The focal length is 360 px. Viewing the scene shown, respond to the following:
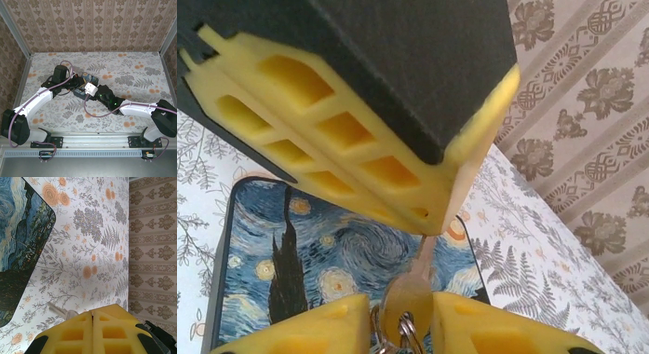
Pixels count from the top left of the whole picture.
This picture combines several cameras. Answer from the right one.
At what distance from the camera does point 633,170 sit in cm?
48.2

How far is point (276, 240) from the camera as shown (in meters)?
0.20

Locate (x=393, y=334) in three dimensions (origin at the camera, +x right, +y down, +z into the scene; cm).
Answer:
(-0.5, 4.0, 9.3)

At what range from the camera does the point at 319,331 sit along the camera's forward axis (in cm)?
7.1

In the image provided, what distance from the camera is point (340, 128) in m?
0.06

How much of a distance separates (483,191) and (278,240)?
32.5 cm

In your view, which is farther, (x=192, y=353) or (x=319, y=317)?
(x=192, y=353)

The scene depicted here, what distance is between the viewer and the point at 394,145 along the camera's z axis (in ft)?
0.19

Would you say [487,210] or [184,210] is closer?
[184,210]

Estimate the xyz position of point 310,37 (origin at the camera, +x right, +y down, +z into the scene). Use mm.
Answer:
(-12, -17, 42)

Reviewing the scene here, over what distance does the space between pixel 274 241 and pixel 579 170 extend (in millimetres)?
455

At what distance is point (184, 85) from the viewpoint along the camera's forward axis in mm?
62

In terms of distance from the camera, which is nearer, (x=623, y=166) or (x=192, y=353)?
(x=192, y=353)

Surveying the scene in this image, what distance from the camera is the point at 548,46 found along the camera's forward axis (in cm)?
51.5

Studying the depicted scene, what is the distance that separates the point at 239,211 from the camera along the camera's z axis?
19.8 cm

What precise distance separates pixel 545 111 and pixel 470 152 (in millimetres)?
517

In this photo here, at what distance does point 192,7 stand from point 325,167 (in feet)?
0.12
